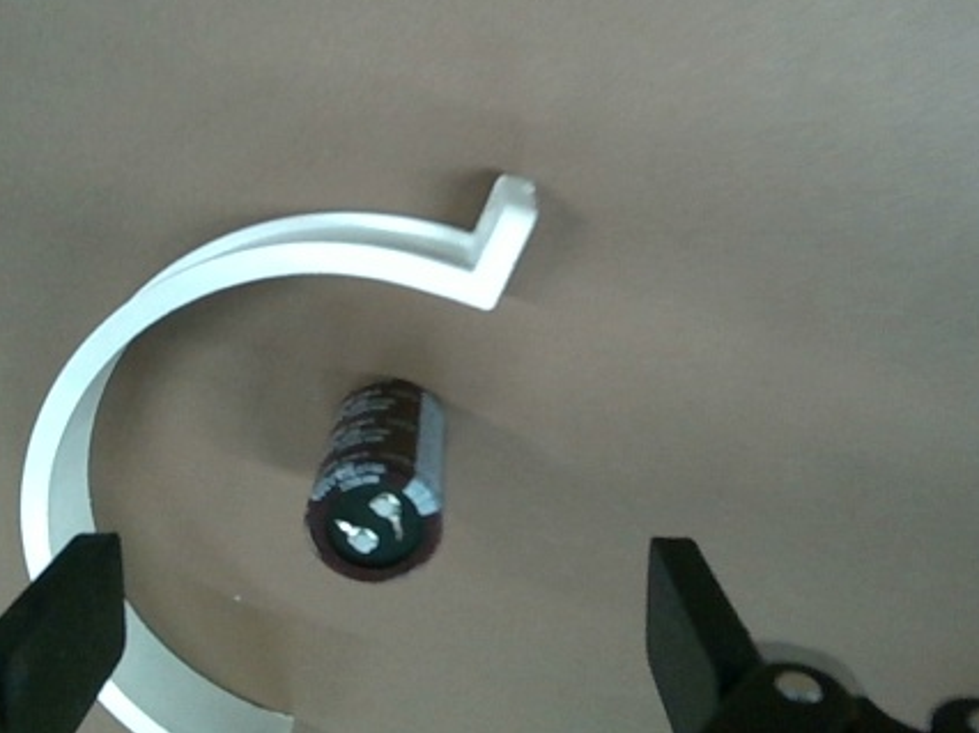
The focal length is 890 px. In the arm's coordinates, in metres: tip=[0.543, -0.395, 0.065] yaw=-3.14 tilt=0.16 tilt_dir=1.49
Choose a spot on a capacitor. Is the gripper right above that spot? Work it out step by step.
Capacitor: pixel (378, 481)
Where the gripper would land: (393, 520)
Error right in the picture ≈ -0.003 m
Error up in the picture ≈ 0.009 m
Picture right, in the arm's axes = (cos(yaw), sin(yaw)) = (cos(-3.14), sin(-3.14)) = (-1.000, -0.002)
Picture up, in the arm's axes = (-sin(yaw), cos(yaw)) = (0.002, -1.000)
Move = error right · picture right + error up · picture up = -0.003 · (-1.000, -0.002) + 0.009 · (0.002, -1.000) = (0.003, -0.009) m
Target = tip + move = (0.543, -0.395) + (0.003, -0.009) = (0.546, -0.404) m
Distance to move = √(0.003² + (-0.009)²) = 0.009 m
Lined up (within 0.02 m)? 0.009 < 0.02, so yes
